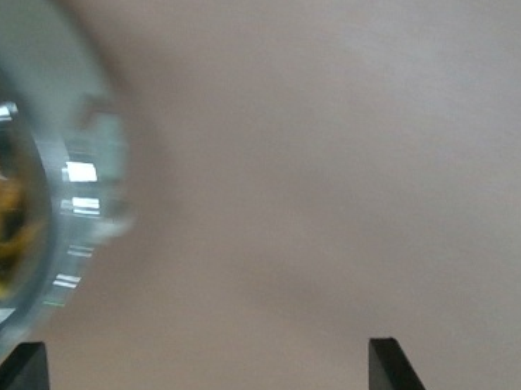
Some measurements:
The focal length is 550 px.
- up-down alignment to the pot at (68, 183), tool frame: 3.0 cm up
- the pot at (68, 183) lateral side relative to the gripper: left
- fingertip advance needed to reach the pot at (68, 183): 10.9 cm
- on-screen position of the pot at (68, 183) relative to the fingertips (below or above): above
